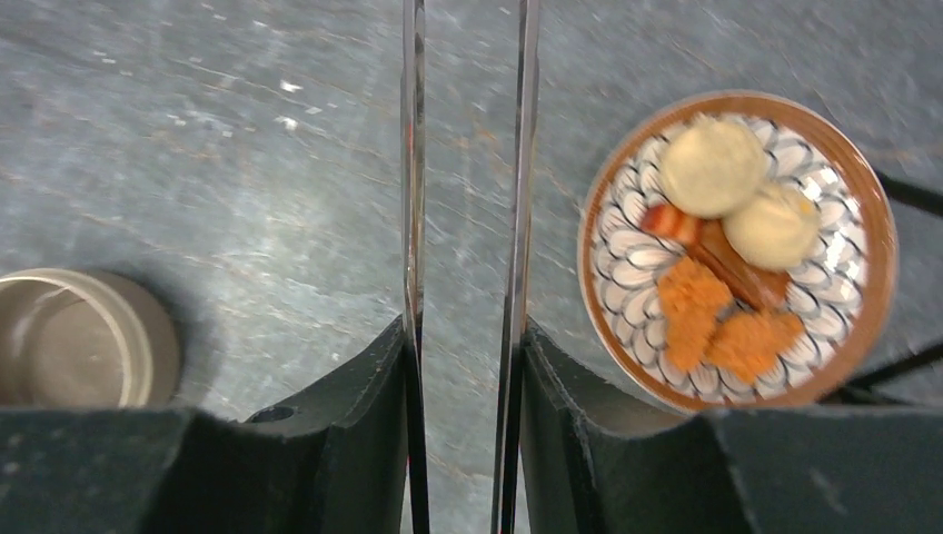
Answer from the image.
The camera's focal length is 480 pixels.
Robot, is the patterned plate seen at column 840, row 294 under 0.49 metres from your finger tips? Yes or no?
yes
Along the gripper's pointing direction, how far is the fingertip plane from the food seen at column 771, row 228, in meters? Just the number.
0.117
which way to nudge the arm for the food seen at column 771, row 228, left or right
right
